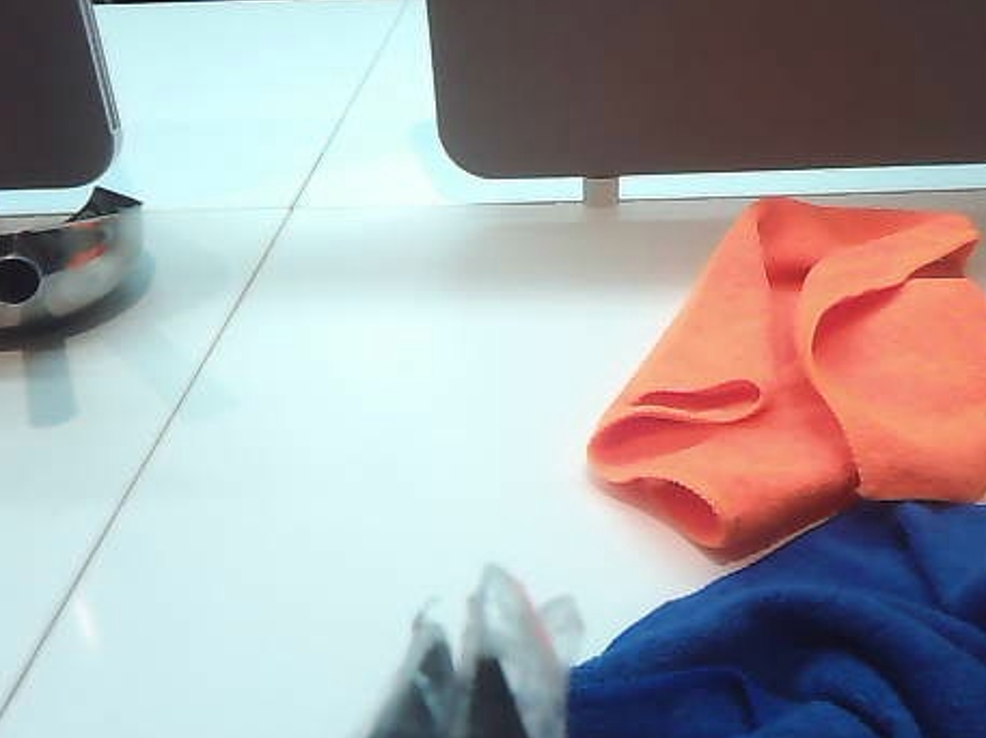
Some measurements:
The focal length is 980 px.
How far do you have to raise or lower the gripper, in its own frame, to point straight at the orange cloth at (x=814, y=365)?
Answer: 13.1 centimetres down.
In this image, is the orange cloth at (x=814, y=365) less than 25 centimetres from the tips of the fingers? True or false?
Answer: False.
